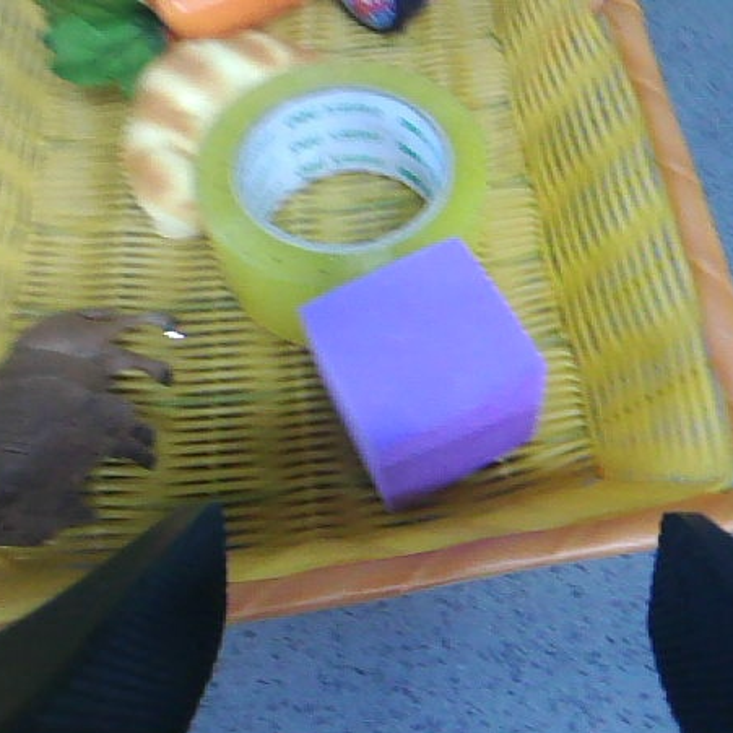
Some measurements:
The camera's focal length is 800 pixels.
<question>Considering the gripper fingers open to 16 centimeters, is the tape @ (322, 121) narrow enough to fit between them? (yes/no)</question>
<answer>yes</answer>
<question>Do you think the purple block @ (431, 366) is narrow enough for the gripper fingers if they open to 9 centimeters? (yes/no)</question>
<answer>yes</answer>
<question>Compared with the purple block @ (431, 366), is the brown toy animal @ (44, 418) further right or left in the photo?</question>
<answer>left</answer>
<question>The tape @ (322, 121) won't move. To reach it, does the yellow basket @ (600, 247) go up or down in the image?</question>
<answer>up</answer>
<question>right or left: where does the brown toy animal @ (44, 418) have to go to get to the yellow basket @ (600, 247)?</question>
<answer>right</answer>
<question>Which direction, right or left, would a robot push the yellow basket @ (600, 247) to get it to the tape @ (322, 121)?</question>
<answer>left</answer>
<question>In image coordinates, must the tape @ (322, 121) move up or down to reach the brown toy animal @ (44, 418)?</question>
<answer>down</answer>
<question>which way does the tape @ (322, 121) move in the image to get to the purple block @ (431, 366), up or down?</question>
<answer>down</answer>
